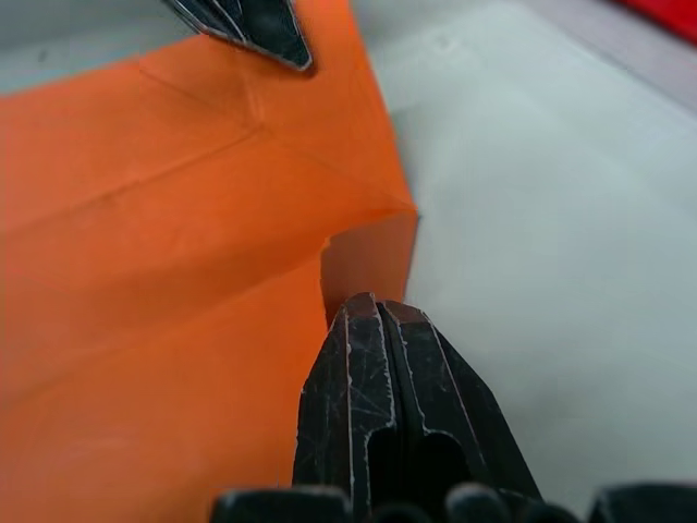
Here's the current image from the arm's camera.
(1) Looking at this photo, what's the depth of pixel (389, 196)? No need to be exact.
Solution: 138mm.
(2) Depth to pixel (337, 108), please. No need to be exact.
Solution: 144mm.
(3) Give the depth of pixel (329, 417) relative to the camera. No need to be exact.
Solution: 61mm.
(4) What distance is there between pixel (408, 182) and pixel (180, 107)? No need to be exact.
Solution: 78mm.
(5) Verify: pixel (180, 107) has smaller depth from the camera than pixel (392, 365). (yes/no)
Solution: No.
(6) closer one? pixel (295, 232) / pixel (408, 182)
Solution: Pixel (295, 232).
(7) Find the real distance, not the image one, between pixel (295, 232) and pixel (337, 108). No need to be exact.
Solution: 51mm.
